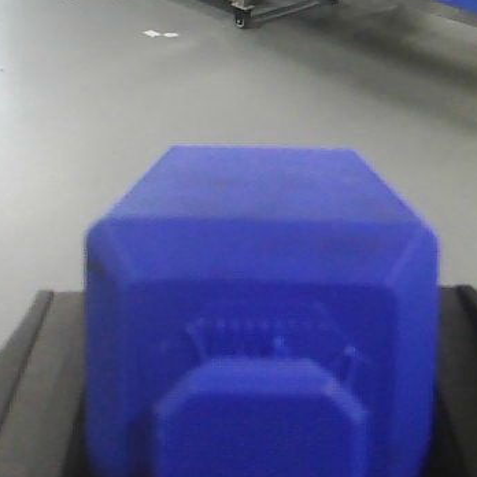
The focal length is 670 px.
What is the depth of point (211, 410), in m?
0.066
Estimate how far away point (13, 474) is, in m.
0.072
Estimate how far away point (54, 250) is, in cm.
166.0
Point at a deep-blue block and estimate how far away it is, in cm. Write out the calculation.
Pixel: (262, 280)
Endpoints: (86, 322), (436, 326)
Span in pixels = sqrt((436 - 86)**2 + (326 - 322)**2) = 350 px
Real span ~ 4.2 cm
Depth = focal length * real span / span in pixels = 670 * 4.2 / 350 = 8.0 cm
